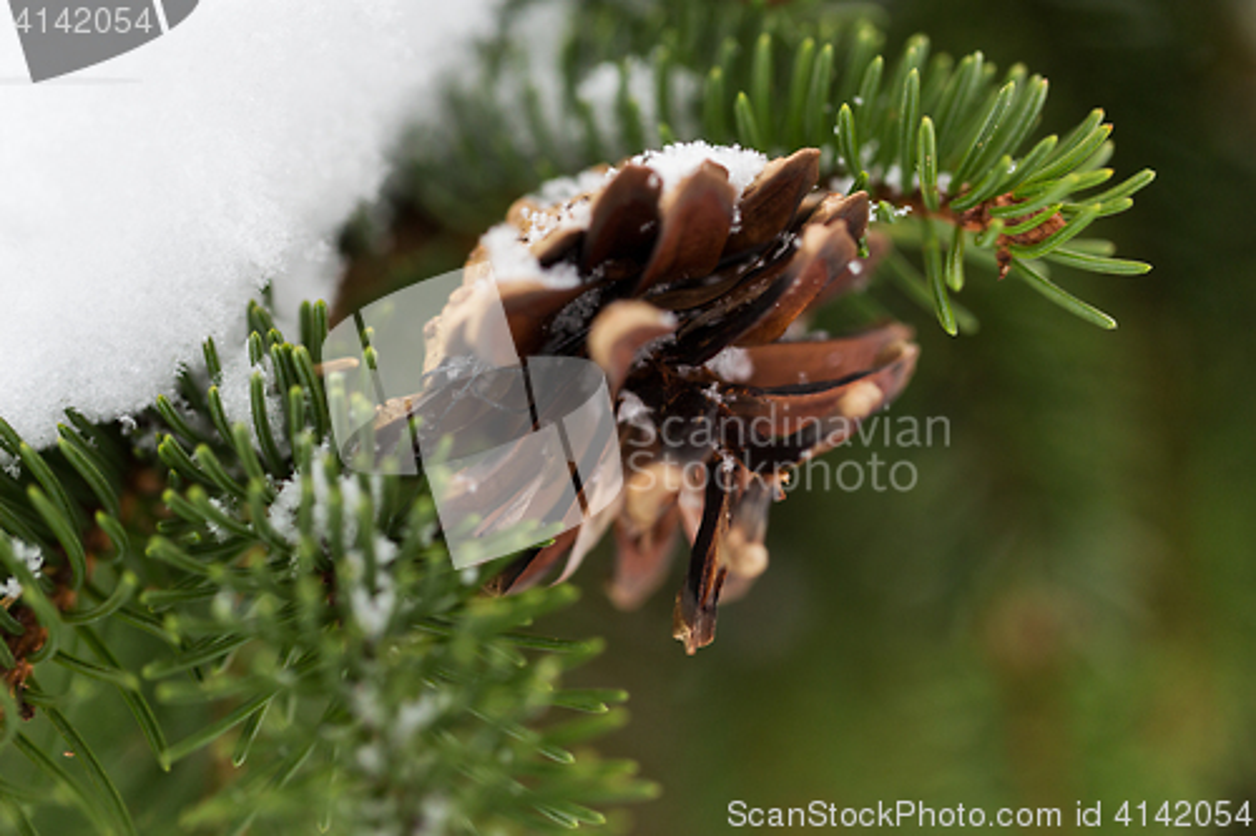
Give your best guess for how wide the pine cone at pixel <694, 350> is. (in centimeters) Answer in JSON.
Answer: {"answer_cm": 4.6}
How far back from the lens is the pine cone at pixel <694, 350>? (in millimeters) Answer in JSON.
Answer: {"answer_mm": 87}
